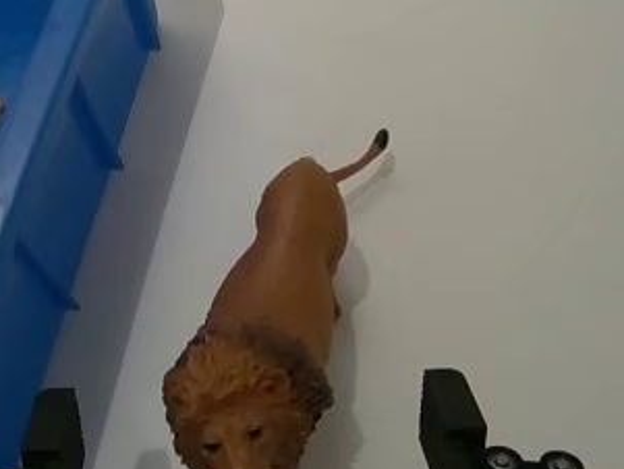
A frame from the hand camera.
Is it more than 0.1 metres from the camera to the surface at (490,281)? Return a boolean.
true
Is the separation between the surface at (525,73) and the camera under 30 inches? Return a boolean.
true
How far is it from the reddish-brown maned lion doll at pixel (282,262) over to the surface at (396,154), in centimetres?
approx. 8.3 centimetres
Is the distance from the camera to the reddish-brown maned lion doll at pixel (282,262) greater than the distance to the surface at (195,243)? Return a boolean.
false
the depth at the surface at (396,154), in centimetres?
approx. 25.4 centimetres
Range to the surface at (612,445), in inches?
approx. 8.6 inches
